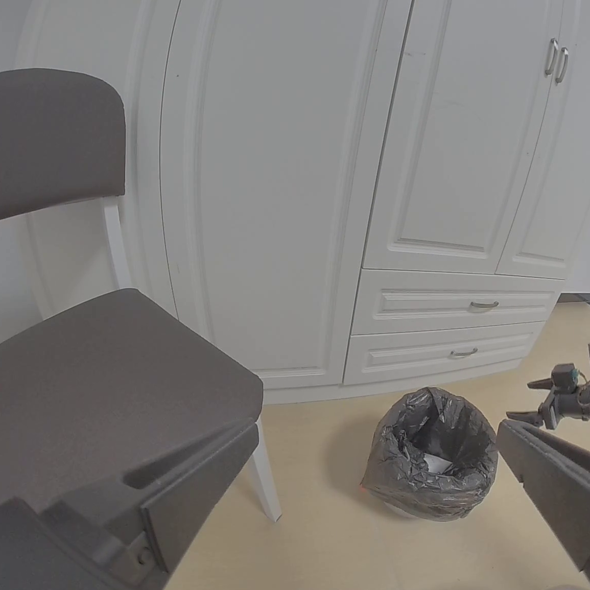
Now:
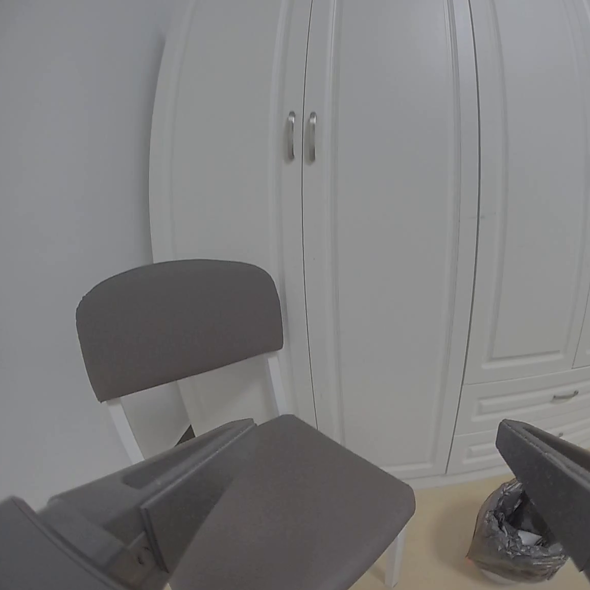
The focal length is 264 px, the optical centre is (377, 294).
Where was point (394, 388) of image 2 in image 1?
[272, 264]
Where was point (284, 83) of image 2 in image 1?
out of view
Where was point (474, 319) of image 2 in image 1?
[382, 181]
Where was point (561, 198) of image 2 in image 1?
[507, 68]
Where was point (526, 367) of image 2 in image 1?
[442, 260]
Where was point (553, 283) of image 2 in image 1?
[485, 162]
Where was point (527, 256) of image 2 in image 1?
[458, 118]
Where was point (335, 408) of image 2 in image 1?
[198, 288]
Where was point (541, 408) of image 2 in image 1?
[456, 315]
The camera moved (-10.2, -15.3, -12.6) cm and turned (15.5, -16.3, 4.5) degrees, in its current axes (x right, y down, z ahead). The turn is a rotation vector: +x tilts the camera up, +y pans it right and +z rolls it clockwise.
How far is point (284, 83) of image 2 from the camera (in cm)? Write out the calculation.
Match in image 1: out of view, so can't triangulate
Depth by eye ≈ 47.2 cm
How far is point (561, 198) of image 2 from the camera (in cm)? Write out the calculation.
Match in image 1: (507, 68)
Lens distortion: too large to triangulate
Depth by eye ≈ 58.7 cm
